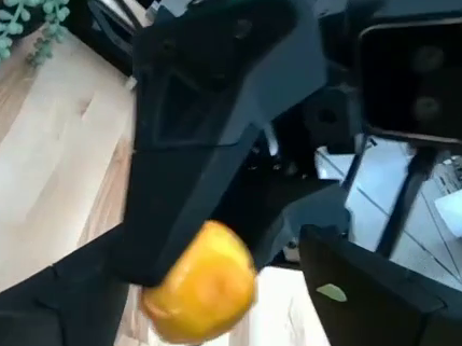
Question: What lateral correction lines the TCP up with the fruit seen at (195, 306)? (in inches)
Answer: left 0.3in

